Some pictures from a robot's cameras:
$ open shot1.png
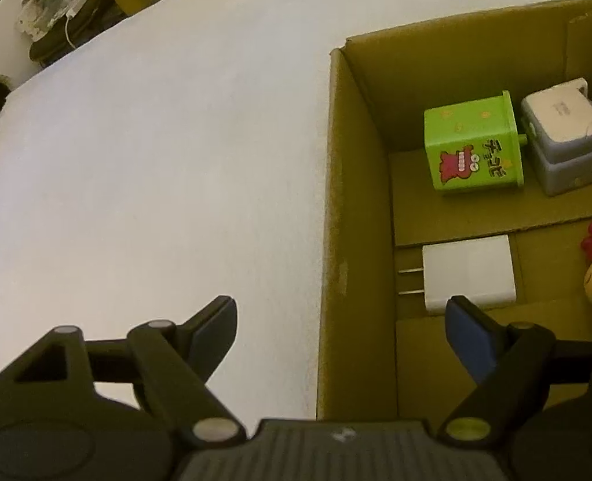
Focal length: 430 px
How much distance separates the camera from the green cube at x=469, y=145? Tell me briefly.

Roughly 19.5 centimeters.

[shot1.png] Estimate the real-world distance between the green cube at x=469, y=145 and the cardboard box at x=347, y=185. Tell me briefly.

6.9 centimeters

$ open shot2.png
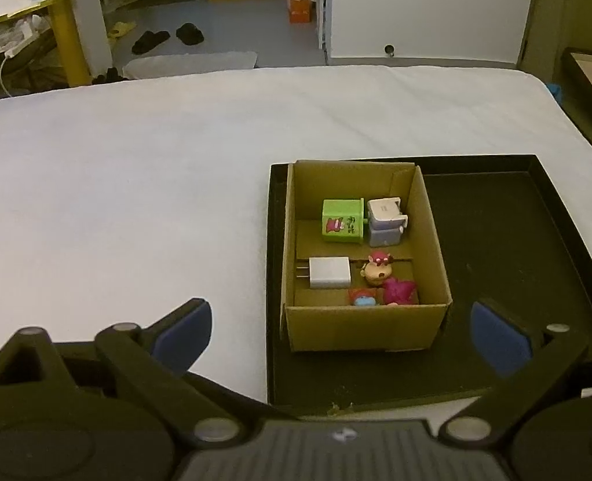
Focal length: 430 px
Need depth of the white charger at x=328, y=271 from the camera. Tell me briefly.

48.0 centimeters.

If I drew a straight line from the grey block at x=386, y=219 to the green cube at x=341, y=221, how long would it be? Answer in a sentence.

That's roughly 5.2 centimeters.

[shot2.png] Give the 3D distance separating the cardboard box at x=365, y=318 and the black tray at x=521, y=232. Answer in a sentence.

That's roughly 30.1 centimeters.

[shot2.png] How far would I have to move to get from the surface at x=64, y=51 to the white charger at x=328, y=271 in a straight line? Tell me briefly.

Looks like 108.8 centimeters.

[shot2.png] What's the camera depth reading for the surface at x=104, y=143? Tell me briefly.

Looks like 72.8 centimeters.

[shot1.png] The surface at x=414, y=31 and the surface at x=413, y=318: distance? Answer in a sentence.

They're about 14.5 centimeters apart.

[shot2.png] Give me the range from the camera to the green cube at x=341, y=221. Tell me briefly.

49.2 centimeters from the camera.

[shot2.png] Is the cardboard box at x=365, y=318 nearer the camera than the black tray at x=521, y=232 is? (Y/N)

Y.

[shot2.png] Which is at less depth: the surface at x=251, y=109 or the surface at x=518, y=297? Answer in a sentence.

The surface at x=518, y=297 sits closer.

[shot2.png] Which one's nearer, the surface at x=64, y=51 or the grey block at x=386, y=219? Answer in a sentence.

The grey block at x=386, y=219 is closest.

